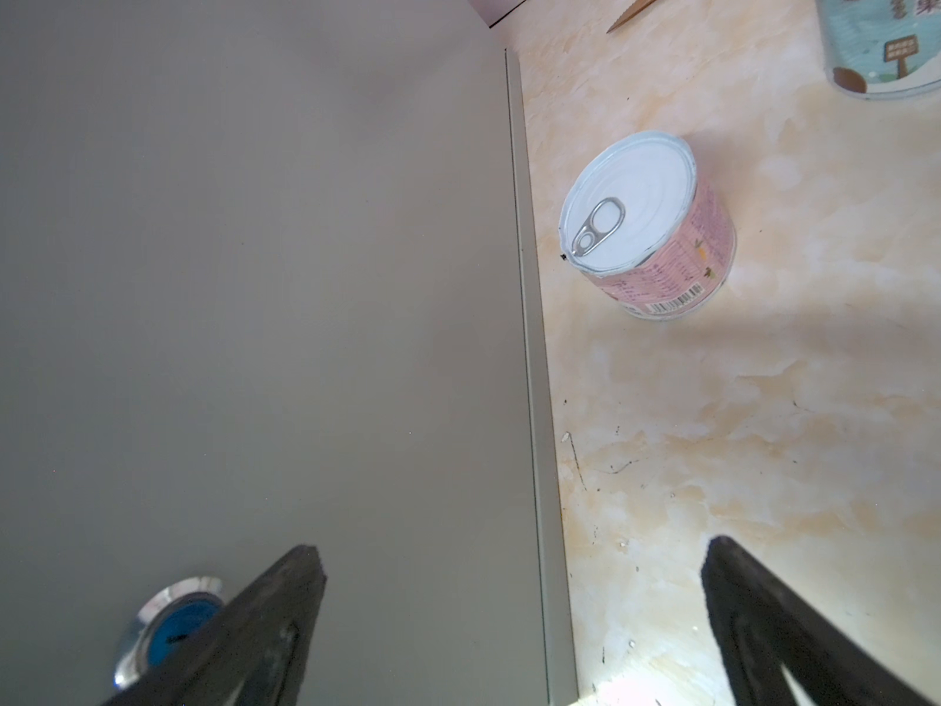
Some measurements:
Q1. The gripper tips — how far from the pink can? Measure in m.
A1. around 0.148m

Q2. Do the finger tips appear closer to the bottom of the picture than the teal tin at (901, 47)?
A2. yes

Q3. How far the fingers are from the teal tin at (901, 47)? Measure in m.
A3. around 0.246m

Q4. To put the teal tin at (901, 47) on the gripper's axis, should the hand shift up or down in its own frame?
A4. up

